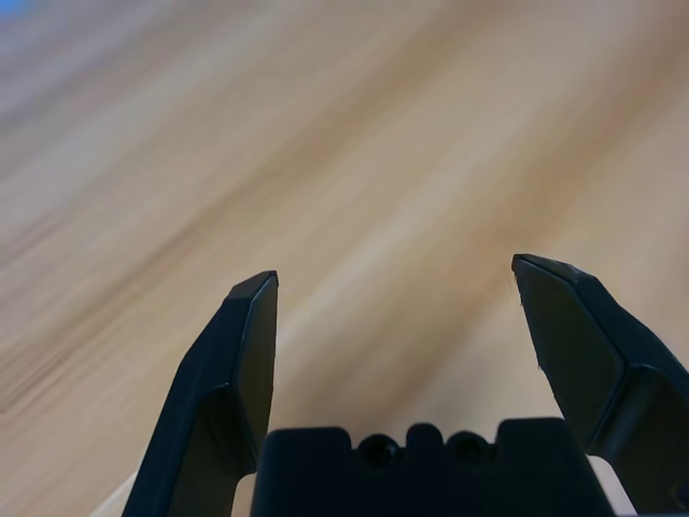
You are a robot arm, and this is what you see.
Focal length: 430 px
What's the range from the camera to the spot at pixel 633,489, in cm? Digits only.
7.9
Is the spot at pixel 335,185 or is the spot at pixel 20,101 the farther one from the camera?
spot at pixel 20,101
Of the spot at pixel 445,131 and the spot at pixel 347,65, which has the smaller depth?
spot at pixel 445,131
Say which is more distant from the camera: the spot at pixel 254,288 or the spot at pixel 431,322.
spot at pixel 431,322
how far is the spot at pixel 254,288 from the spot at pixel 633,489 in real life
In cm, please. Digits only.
9.0
